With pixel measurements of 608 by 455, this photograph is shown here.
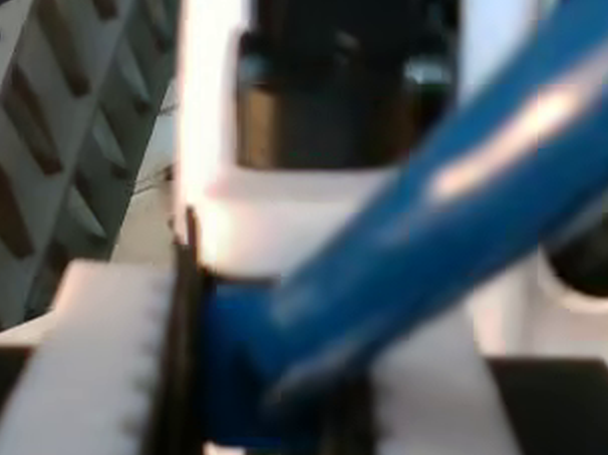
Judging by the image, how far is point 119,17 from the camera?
393.9 centimetres

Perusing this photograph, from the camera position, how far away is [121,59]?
3.983 m

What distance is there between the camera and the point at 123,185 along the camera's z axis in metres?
4.079

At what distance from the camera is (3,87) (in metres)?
2.976

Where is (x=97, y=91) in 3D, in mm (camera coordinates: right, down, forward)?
(-629, -414, 3753)

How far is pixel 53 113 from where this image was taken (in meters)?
3.376

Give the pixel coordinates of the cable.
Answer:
(582, 91)

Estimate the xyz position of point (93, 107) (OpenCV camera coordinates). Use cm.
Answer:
(-63.8, -36.3, 373.2)

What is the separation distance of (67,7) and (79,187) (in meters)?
0.526

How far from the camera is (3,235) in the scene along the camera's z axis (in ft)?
10.028

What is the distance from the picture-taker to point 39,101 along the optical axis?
325.9 cm

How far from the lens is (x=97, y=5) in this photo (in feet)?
12.185
